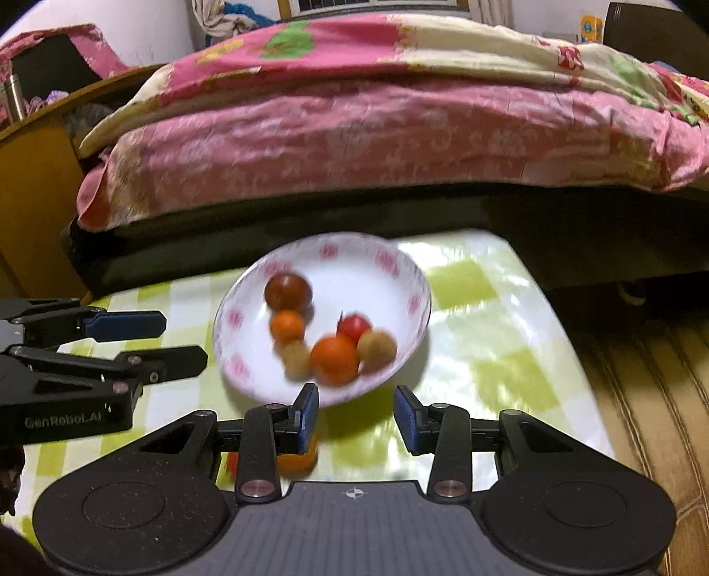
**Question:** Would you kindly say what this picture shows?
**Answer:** A black robotic gripper is positioned in front of a white dish of round, fruit-like items on a checked tablecloth.

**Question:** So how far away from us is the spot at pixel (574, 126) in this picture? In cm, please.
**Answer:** 25.3

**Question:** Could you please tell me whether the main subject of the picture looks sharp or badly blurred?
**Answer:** Reasonably sharp

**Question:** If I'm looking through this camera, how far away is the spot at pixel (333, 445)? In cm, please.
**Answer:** 21.1

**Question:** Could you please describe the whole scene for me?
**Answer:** A white dish with pink markings holds several round red, orange, brown and tan items on a green and white checked cloth. Black gripper jaws reach in from the bottom, with another black robotic part at the left and a couple of round items partly hidden behind the jaws. Behind the table is a dark-framed piece of furniture covered in pink and multicoloured patterned fabric.

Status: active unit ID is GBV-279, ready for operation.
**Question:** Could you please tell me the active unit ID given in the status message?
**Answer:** GBV-279

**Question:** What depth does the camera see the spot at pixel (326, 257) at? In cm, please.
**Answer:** 31.8

